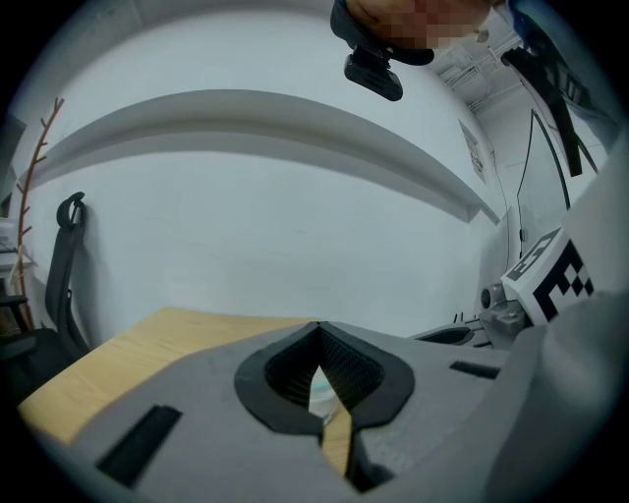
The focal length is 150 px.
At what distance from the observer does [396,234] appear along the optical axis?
65.9 cm

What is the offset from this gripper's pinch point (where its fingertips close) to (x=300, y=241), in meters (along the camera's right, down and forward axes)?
(-0.064, -0.088, 0.428)

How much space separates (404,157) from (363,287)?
654mm

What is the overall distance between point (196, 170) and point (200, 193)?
0.097 metres

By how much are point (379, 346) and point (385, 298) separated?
691mm

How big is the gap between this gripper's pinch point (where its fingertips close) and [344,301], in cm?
52.4

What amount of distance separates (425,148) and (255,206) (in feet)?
2.559

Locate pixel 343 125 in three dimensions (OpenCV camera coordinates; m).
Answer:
(0.107, -0.483, 0.466)

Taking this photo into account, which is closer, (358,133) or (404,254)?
(358,133)

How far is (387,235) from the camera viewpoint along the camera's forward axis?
0.644m

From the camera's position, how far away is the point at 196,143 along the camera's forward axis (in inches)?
16.08

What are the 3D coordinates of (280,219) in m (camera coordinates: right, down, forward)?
(-0.125, -0.111, 0.515)

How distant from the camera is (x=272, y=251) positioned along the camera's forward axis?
51.2 centimetres

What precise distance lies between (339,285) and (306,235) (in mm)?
242

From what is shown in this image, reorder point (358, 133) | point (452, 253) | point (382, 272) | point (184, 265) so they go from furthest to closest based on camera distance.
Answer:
point (452, 253)
point (382, 272)
point (358, 133)
point (184, 265)

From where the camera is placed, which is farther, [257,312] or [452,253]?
[452,253]

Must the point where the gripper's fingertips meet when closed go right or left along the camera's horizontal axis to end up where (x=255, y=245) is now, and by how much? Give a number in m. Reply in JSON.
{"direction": "left", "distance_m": 0.219}

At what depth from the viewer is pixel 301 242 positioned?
0.538 meters

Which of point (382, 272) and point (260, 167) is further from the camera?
point (382, 272)

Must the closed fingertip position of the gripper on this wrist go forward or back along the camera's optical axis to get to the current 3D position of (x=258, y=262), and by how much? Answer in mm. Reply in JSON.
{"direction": "forward", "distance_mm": 391}

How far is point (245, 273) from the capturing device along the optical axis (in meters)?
0.489

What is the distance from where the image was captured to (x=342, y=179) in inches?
22.65

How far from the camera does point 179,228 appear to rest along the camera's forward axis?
41.6cm

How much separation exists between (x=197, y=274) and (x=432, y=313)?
1.283 m

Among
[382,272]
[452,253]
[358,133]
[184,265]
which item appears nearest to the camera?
[184,265]

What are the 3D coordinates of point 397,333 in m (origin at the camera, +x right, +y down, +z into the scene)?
(0.452, 0.461, 0.698)

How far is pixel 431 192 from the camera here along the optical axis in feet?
2.428
